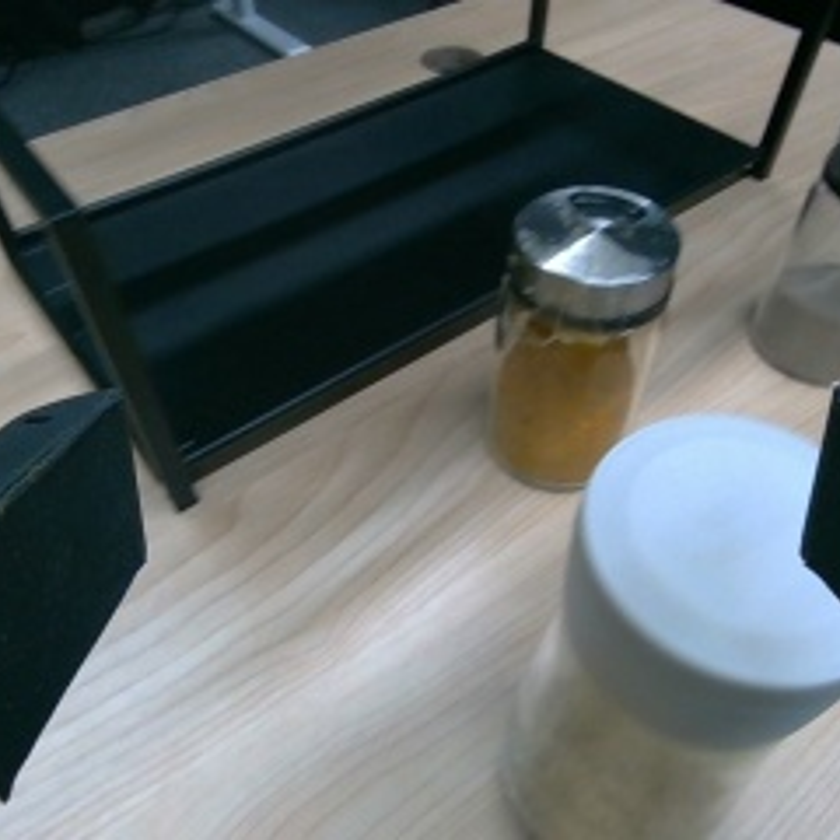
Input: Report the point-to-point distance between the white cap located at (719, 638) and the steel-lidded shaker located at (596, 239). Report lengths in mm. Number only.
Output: 155
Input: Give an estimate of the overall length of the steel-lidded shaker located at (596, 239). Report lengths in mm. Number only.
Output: 114
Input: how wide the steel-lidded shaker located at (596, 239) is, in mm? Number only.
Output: 53
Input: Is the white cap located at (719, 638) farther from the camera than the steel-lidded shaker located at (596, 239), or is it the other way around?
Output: steel-lidded shaker
